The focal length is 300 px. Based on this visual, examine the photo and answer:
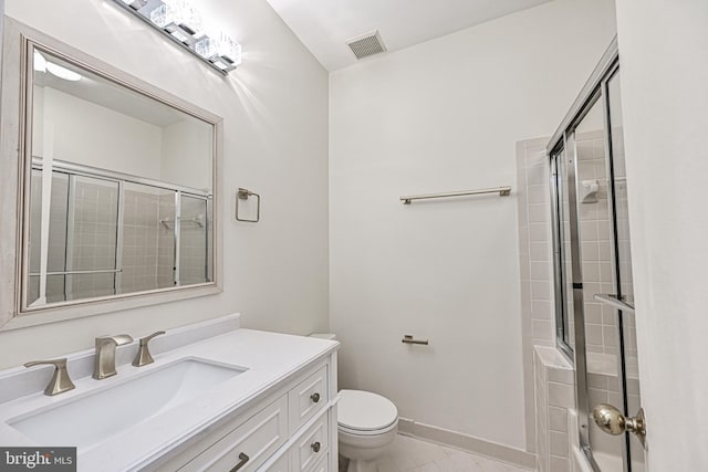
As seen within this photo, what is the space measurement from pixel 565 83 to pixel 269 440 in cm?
222

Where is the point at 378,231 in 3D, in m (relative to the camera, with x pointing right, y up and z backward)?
(0.18, 0.03, -2.15)

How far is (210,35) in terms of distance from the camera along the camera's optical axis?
1288mm

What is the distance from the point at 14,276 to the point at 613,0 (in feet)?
9.04

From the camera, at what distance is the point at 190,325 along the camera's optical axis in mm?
1205

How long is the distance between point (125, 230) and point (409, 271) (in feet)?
5.13

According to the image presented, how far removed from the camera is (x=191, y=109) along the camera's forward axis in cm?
125

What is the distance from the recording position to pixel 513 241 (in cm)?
179

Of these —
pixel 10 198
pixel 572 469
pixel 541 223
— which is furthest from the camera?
pixel 541 223

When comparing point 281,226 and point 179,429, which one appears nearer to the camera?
point 179,429

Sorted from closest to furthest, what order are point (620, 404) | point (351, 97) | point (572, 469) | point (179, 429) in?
point (179, 429) < point (620, 404) < point (572, 469) < point (351, 97)

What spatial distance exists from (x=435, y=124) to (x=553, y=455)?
193cm

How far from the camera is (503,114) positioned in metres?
1.84

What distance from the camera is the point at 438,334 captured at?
1.94m

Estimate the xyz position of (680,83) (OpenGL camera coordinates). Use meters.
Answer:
(0.43, 0.20, -0.39)

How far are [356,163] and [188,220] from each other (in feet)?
4.34

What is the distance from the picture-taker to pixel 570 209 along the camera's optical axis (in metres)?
1.48

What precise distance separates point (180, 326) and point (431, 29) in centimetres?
223

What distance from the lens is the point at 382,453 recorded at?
147 cm

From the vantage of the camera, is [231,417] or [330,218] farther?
[330,218]

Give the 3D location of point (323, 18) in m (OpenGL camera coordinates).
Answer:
(-0.19, 1.35, -1.86)

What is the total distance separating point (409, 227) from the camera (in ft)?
6.73

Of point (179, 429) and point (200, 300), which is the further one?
point (200, 300)
